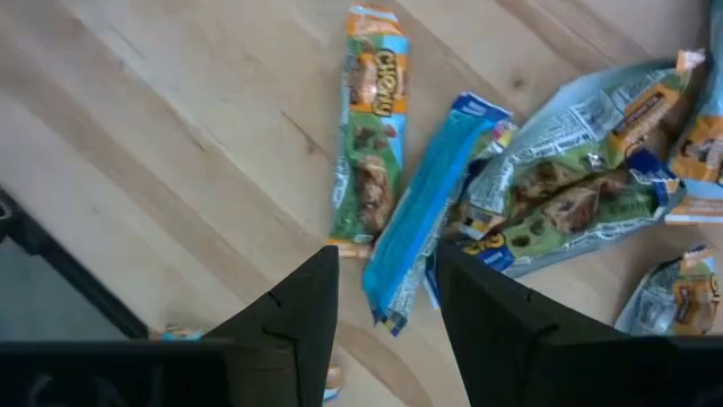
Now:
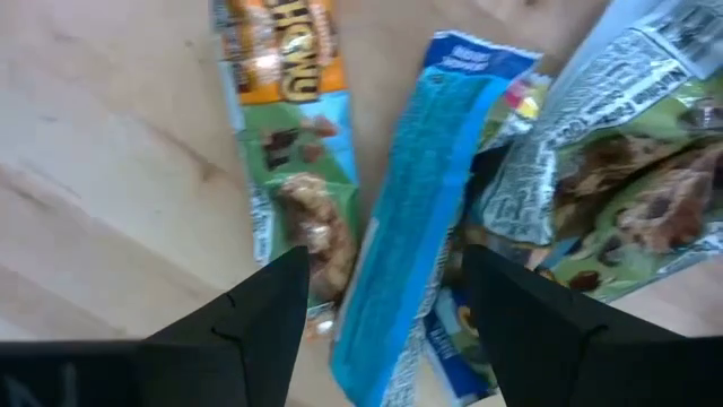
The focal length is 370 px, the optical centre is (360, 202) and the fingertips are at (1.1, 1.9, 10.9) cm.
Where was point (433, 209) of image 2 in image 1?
[443, 181]
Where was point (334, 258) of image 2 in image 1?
[381, 207]
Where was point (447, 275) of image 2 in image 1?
[444, 231]
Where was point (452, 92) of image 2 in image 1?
[462, 124]
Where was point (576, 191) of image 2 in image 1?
[527, 193]
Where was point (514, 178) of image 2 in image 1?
[490, 176]
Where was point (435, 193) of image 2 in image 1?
[444, 176]
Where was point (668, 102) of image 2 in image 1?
[577, 149]
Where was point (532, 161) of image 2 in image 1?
[500, 167]
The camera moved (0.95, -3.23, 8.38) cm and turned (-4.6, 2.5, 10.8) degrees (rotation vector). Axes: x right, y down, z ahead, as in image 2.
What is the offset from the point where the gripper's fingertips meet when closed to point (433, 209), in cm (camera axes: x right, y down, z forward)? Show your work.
Match in image 1: (443, 181)
Lens distortion: small
With the camera's turn undone = (443, 181) rotated by (4.6, -2.5, -10.8) degrees = (419, 138)
Shift in y = 138 - 209 = -71 px
Pixels from centre = 138 - 202 = -64 px
Depth = (focal length * move down - pixels from centre * move ahead) / shift = (370 * (-3.23) - (-64) * 8.38) / (-71) = (-1195.1 - (-536.32)) / (-71) = -658.78 / (-71) = 9.3 cm
Right of the camera = (x - centre x) * depth / focal length = (433 - 360) * 9.3 / 370 = 1.8 cm
Down from the camera = (y - centre y) * depth / focal length = (209 - 202) * 9.3 / 370 = 0.2 cm
Offset = (right, down, depth) - fingertips = (1.8, 0.2, 9.3) - (1.1, 1.9, 10.9) = (0.7, -1.7, -1.6) cm
Between the fingers? no
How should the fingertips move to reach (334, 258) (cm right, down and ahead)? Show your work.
Match in image 1: (381, 207)
Lens distortion: small
With the camera's turn undone = (381, 207) rotated by (4.6, -2.5, -10.8) degrees = (363, 175)
Shift in y = 175 - 258 = -83 px
Pixels from centre = 175 - 202 = -27 px
Depth = (focal length * move down - pixels from centre * move ahead) / shift = (370 * (-3.23) - (-27) * 8.38) / (-83) = (-1195.1 - (-226.26)) / (-83) = -968.84 / (-83) = 11.7 cm
Right of the camera = (x - centre x) * depth / focal length = (334 - 360) * 11.7 / 370 = -0.8 cm
Down from the camera = (y - centre y) * depth / focal length = (258 - 202) * 11.7 / 370 = 1.8 cm
Offset = (right, down, depth) - fingertips = (-0.8, 1.8, 11.7) - (1.1, 1.9, 10.9) = (-1.9, -0.1, 0.8) cm
Between the fingers? maybe
